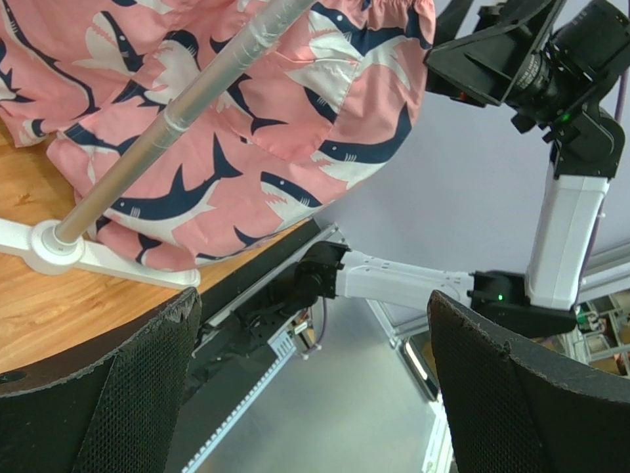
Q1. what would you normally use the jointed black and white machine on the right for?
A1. it's a robot arm, used for moving and handling things.

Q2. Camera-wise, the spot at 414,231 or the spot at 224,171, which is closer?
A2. The spot at 224,171

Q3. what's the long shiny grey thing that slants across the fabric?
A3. it's a metal pole.

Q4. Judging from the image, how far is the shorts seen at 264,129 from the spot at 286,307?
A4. 357 mm

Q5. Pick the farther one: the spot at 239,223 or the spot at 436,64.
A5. The spot at 239,223

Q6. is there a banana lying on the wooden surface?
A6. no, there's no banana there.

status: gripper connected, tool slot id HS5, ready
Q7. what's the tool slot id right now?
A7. it's HS5

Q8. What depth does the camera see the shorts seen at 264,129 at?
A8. 425 mm

